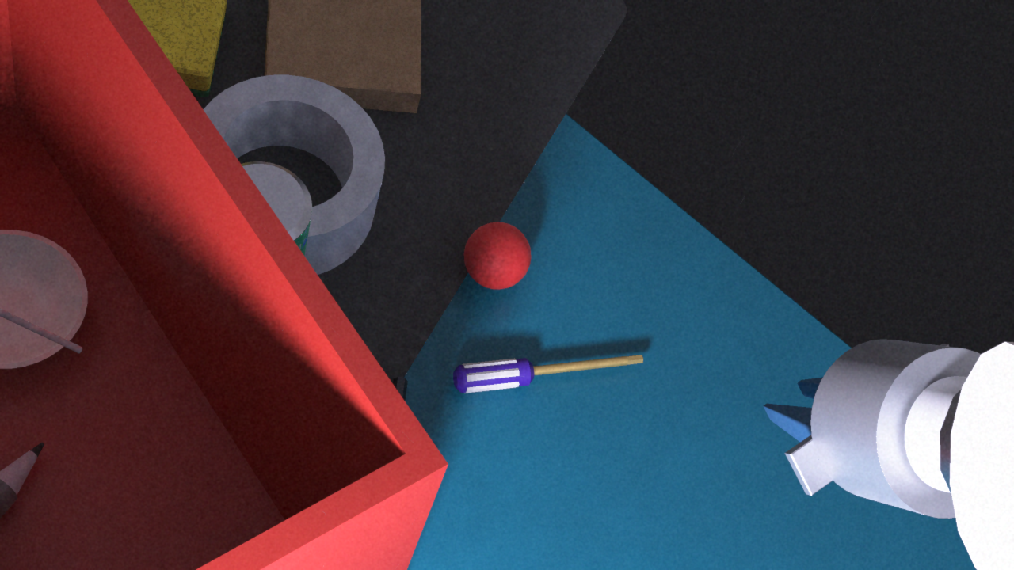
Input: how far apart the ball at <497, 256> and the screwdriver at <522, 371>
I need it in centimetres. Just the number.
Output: 6.9
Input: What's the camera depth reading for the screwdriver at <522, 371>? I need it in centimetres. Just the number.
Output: 100.9
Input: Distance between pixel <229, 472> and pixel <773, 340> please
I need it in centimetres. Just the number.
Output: 34.1
